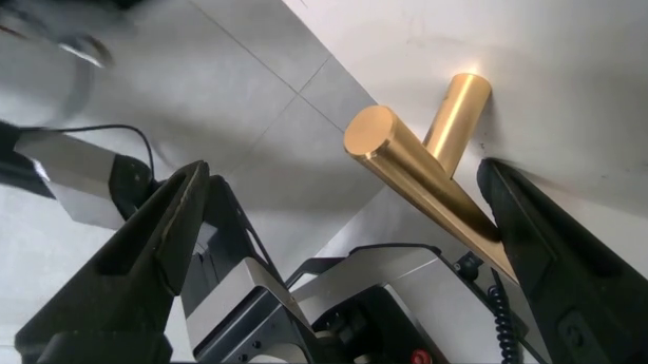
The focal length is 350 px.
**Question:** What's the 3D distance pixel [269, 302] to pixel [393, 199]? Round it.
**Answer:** 60 centimetres

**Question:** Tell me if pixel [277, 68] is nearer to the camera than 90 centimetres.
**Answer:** Yes

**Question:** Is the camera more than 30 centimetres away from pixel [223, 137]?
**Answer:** Yes

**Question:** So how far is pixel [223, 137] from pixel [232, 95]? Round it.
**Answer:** 9 centimetres

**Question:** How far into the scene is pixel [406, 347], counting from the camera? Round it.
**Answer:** 52 centimetres

